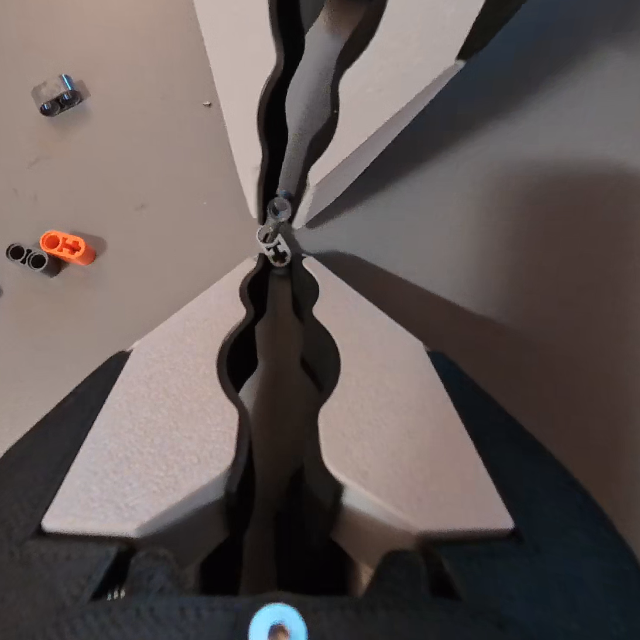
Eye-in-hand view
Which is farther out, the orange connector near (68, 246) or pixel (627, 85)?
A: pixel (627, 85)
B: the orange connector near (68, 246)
A

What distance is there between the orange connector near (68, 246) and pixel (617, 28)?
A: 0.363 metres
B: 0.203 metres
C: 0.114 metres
B

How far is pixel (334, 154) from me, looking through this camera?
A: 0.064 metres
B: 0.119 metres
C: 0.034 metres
B

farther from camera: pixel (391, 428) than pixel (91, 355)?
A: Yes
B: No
B

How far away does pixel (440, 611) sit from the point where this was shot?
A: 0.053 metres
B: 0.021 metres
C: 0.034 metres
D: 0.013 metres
A

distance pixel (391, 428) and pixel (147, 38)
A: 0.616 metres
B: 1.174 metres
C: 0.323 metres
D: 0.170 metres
D

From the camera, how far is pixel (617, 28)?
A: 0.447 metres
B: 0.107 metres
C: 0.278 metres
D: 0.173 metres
D

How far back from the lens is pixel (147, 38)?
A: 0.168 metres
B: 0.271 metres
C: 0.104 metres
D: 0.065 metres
A

